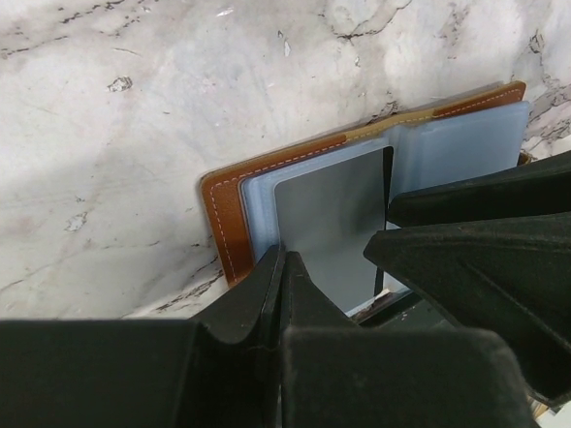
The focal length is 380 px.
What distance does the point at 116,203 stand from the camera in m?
0.119

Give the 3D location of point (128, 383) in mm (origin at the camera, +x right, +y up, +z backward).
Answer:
(-12, -13, -30)

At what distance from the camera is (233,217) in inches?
5.45

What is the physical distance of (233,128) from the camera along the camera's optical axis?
12.5cm

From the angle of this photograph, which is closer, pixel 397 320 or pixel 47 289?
pixel 47 289

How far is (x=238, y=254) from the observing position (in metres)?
0.148

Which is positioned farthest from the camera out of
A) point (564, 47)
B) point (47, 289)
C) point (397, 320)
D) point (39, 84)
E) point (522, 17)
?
point (397, 320)

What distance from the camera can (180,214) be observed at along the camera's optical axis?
0.132 m

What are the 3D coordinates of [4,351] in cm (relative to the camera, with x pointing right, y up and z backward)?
(-2.4, -1.1, -3.2)

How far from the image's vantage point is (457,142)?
0.519ft

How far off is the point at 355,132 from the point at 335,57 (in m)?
0.029

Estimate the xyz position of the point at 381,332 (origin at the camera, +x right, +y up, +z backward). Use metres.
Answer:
(0.008, -0.010, -0.032)

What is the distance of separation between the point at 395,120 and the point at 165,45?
0.302 feet

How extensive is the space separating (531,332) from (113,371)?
0.443 ft

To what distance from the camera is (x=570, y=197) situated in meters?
0.130

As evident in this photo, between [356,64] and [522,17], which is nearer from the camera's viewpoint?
[356,64]

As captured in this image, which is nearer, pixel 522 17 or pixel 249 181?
pixel 249 181

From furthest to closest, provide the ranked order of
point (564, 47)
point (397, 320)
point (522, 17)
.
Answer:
point (397, 320)
point (564, 47)
point (522, 17)

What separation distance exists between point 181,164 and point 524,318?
0.123 metres

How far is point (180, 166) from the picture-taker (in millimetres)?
123

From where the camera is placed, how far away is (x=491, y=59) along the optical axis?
0.168m

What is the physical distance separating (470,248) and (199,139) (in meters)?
0.095

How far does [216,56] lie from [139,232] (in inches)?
2.43
